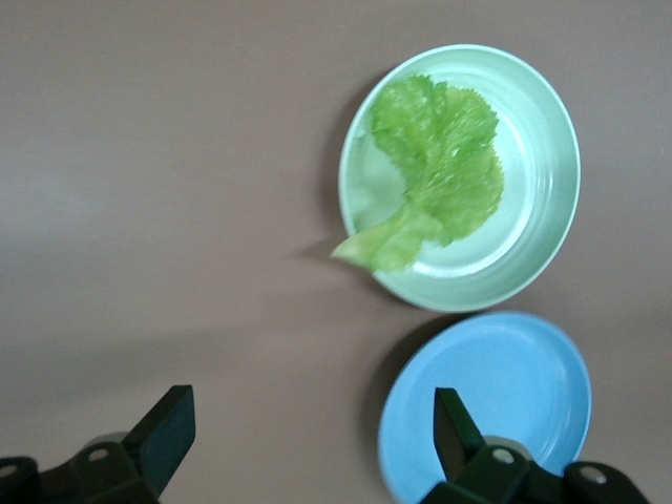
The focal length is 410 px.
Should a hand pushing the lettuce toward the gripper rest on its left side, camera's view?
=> no
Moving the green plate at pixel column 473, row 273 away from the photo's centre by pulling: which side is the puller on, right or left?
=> right
